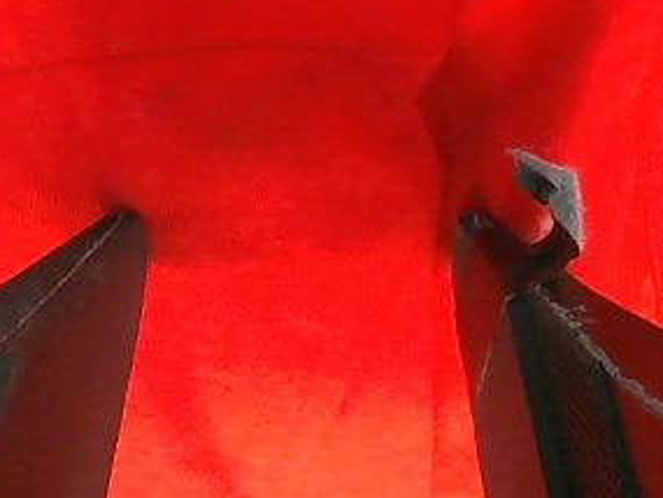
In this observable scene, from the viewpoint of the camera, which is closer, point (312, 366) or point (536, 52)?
point (536, 52)

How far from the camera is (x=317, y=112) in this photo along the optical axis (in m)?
0.136

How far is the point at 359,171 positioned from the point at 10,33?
0.184 feet

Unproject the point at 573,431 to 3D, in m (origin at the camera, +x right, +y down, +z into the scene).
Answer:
(0.023, 0.017, 0.090)

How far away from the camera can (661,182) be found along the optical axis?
0.485 feet

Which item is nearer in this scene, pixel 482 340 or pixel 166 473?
pixel 482 340

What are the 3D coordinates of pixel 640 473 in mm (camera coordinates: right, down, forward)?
(23, 17, 72)

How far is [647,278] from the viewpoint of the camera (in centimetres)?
15.9

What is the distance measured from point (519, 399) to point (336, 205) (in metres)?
0.048

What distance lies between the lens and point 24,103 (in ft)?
0.439

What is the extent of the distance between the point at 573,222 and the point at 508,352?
0.024 m

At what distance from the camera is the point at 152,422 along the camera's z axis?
0.564 ft

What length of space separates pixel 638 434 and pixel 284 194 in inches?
3.21

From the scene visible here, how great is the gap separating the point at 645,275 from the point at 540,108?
0.041 m

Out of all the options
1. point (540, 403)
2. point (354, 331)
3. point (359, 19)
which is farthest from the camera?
point (354, 331)

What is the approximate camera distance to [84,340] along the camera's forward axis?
11.6cm

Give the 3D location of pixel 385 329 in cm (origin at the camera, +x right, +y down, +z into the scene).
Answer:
(0.9, 1.4, 16.2)

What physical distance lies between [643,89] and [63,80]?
0.285ft

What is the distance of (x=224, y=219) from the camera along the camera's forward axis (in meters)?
0.147

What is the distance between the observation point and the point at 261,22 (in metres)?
0.128

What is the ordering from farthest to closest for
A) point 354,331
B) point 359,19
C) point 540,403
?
1. point 354,331
2. point 359,19
3. point 540,403

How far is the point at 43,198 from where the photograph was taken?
14.3 centimetres

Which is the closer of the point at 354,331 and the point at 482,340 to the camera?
the point at 482,340
